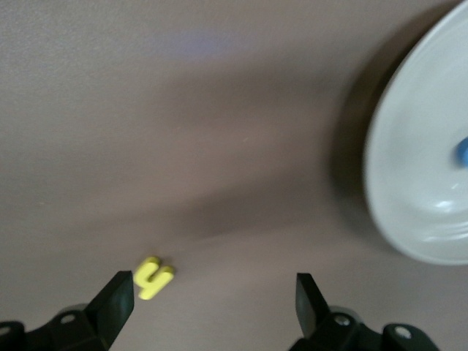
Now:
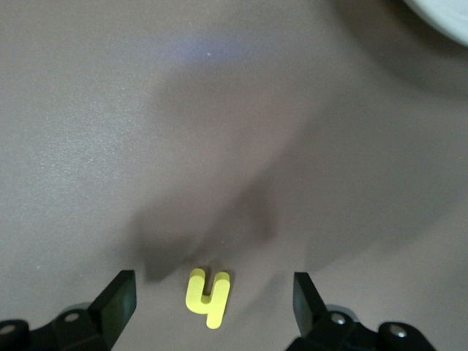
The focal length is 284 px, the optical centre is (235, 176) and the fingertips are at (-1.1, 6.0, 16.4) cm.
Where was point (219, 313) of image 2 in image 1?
[155, 290]
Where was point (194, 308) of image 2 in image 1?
[140, 281]
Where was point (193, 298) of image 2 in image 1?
[140, 276]
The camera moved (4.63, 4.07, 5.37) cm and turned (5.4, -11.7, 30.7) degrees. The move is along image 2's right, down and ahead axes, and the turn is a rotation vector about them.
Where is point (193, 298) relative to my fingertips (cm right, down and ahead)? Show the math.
In image 1: (140, 276)
Lens distortion: small
Corrected for the turn = (140, 276) rotated by (-5.4, 11.7, -30.7) degrees = (267, 323)
Disparity in x = 267 - 193 = 74 px
Pixels from centre = 267 - 235 = 32 px
Depth = (focal length * move right - pixels from centre * move ahead) / disparity = (284 * 4.63 - 32 * 5.37) / 74 = (1314.92 - 171.84) / 74 = 1143.08 / 74 = 15.4 cm
Right of the camera = (x - centre x) * depth / focal length = (193 - 235) * 15.4 / 284 = -2.3 cm
Down from the camera = (y - centre y) * depth / focal length = (298 - 176) * 15.4 / 284 = 6.6 cm
From the fingertips = (right, down, depth) - fingertips = (-2.3, 6.6, 15.4) - (-1.1, 6.0, 16.4) = (-1.2, 0.6, -1.0) cm
Would closing now pinch that exact spot? yes
